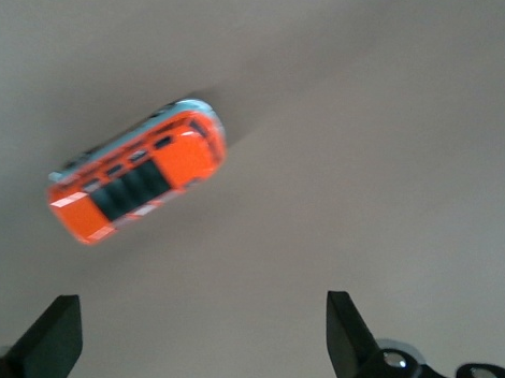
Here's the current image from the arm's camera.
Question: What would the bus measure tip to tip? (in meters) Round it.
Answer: Roughly 0.12 m at its longest.

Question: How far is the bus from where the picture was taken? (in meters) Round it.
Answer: Somewhere near 0.26 m.

